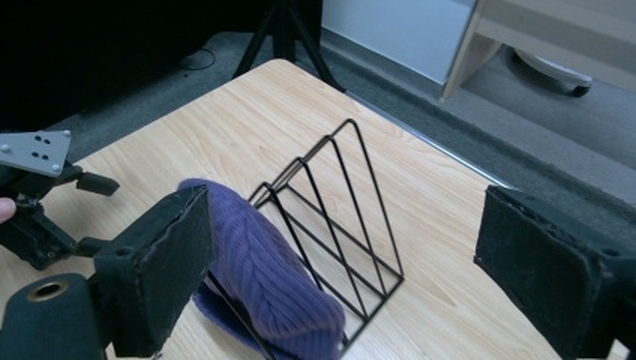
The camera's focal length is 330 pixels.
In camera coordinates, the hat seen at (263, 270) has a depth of 19.6 centimeters.
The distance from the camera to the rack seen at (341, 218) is 40.9 centimeters.
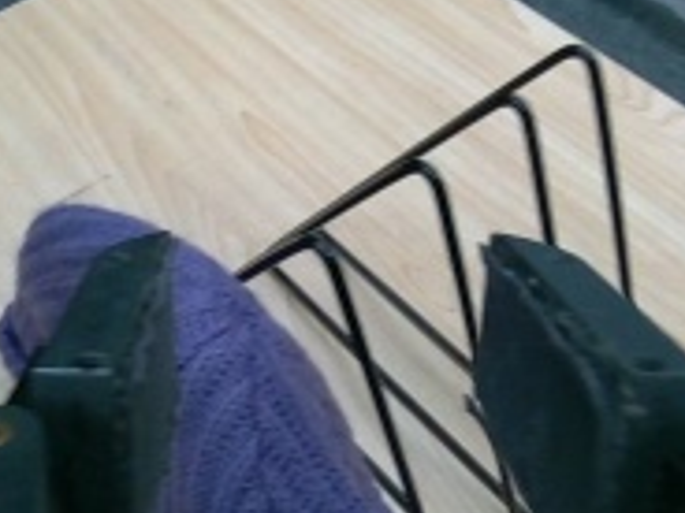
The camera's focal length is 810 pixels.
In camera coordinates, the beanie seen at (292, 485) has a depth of 15.0 centimeters.
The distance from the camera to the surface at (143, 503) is 7.8 centimeters.
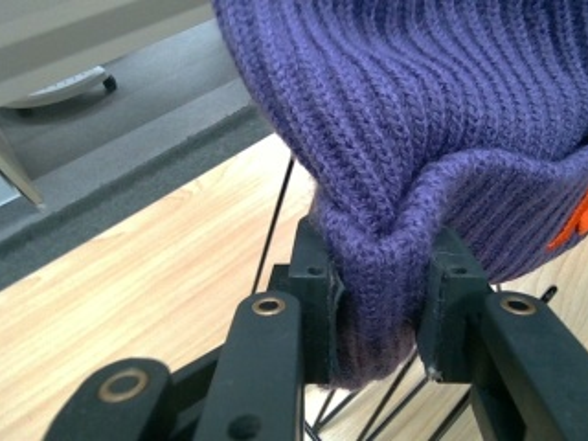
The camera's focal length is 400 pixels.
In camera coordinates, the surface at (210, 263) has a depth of 39.6 centimeters.
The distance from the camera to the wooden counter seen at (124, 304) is 37.9 centimeters.
